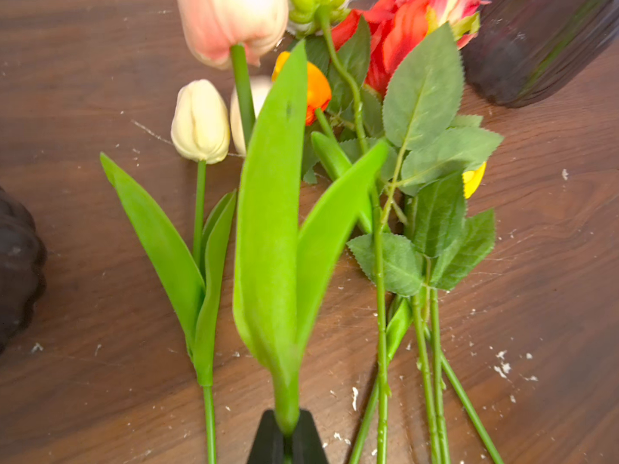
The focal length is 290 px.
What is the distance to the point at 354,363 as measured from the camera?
19.0 cm

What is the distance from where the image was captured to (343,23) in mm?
212

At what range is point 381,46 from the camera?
201 mm

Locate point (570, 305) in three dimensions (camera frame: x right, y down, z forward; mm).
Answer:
(218, 58, 261)

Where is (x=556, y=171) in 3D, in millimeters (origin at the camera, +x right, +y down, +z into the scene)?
(233, -53, 302)

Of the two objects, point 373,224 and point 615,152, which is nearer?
point 373,224

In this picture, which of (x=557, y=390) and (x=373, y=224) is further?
(x=557, y=390)

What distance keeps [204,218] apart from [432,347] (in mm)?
172

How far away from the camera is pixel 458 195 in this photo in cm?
17.5

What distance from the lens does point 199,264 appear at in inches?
6.44

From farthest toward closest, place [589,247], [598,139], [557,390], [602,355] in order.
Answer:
[598,139] → [589,247] → [602,355] → [557,390]

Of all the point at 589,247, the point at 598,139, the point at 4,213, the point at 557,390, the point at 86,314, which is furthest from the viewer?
the point at 598,139

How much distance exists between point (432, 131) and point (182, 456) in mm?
227

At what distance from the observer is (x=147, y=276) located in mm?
166

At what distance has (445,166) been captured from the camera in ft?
0.603

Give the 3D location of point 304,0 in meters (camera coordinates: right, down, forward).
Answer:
(-0.004, -0.142, 0.200)

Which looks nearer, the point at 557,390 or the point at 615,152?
the point at 557,390

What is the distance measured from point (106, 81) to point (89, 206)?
85mm

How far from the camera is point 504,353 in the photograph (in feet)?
0.751

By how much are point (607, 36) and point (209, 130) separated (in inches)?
11.17

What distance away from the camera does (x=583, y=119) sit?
0.337 metres

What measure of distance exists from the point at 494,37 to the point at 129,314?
333 millimetres

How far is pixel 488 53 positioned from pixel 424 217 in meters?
0.171
